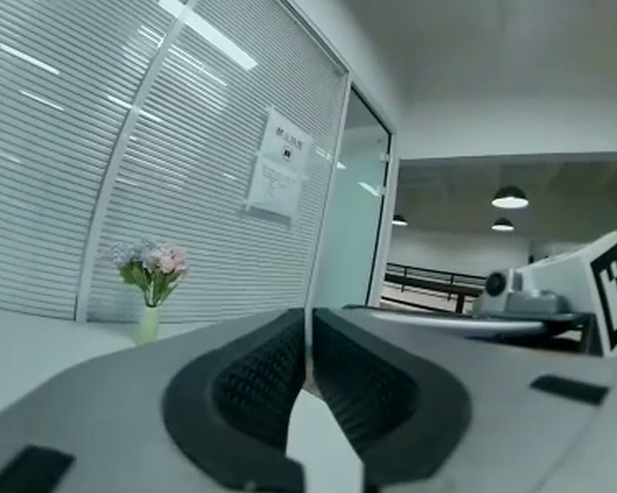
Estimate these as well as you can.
Operator: What depth would a depth sensor at the camera report for the point at (209, 283)?
a: 0.46 meters
b: 0.97 meters
c: 2.03 meters
d: 4.27 meters
Robot: b
Operator: Depth estimate for the point at (504, 66), please.
a: 0.83 meters
b: 1.65 meters
Robot: b
Operator: Given the point at (213, 181) and the point at (496, 188), return the one closer to the camera.
a: the point at (496, 188)
b: the point at (213, 181)
Robot: b
Operator: How far off is the point at (290, 9) from whoever took this picture?
a: 0.94 meters
b: 0.60 meters
Robot: a
Operator: How far apart are the point at (504, 66) and the point at (290, 9) in real space, point to point?
a: 2.26 meters
b: 0.49 meters
c: 1.06 meters
Robot: a
Operator: Let me know the depth of the point at (273, 9).
a: 0.61 meters
b: 0.88 meters
Robot: b
